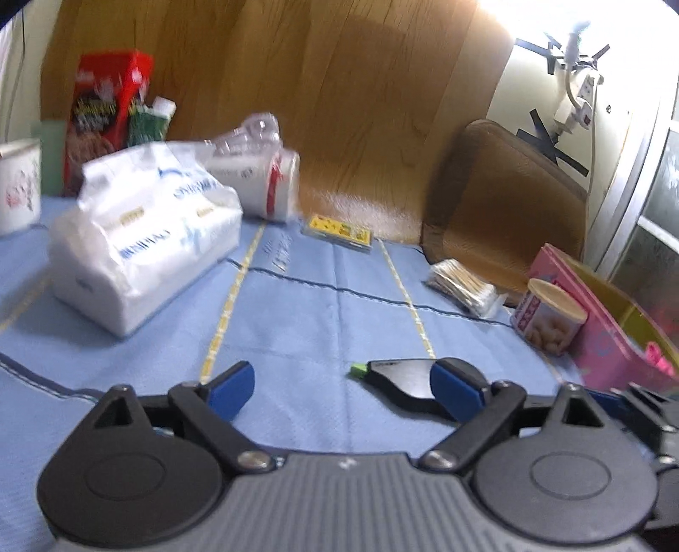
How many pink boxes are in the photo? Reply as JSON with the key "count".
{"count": 1}
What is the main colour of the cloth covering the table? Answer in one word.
Blue
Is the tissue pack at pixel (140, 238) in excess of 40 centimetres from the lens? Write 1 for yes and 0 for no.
0
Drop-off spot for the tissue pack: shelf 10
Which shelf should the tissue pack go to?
shelf 10
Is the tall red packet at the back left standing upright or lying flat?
standing upright
